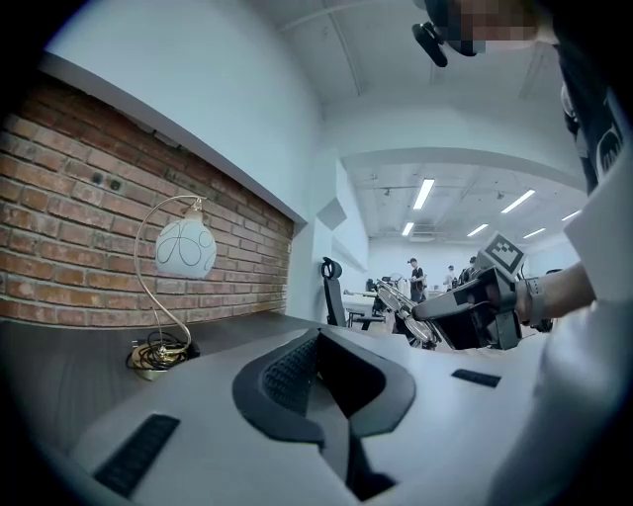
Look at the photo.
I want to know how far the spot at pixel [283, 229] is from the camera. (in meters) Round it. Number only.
1.09
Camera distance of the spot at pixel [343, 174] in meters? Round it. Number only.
1.36
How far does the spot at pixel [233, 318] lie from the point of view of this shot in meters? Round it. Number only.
0.65
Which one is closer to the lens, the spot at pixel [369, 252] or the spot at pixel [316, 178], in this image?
spot at pixel [316, 178]
